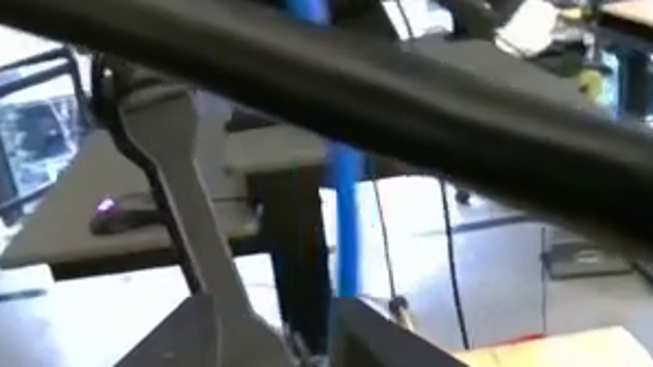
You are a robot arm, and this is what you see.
farther target (pixel 208,330, pixel 110,90): Pixel 110,90.
point-to-point distance pixel 110,90–pixel 127,108: 20 mm.
camera-to-pixel 25,138 distance: 3103 mm.
